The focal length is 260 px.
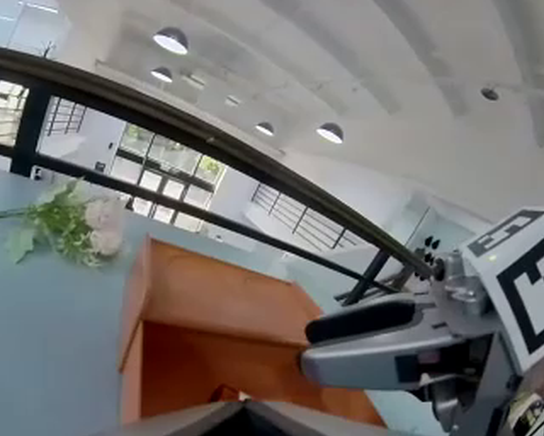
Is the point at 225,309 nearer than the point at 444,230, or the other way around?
the point at 225,309

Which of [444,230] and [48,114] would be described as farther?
[444,230]

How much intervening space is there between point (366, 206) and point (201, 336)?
18.022 feet

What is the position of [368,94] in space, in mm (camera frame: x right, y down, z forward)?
(1956, -2549, 5130)

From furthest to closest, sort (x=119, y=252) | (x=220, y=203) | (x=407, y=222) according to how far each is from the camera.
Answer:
(x=220, y=203)
(x=407, y=222)
(x=119, y=252)

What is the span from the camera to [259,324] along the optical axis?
0.244 meters

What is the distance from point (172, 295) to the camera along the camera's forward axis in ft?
0.687

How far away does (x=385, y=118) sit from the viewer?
545.1 centimetres

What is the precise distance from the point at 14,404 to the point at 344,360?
0.228 metres

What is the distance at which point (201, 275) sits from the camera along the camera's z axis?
274 millimetres

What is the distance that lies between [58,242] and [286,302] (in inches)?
12.68

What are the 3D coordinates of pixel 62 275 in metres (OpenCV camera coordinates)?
(-0.246, 0.056, 0.238)

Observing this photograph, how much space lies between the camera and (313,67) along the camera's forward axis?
5.066 meters

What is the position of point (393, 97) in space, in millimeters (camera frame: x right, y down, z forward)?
(2359, -2389, 4831)

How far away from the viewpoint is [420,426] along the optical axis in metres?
0.307

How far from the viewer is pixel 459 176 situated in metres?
4.114

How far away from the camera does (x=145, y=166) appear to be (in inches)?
243.83

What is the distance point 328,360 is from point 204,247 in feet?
1.483

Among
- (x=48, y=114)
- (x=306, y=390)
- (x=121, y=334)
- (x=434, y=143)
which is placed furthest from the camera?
(x=434, y=143)

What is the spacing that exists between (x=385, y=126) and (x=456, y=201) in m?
2.217

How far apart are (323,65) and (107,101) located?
531.6 cm

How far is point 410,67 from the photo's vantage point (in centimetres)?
379.8

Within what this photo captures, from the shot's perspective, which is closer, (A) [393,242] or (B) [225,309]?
(B) [225,309]
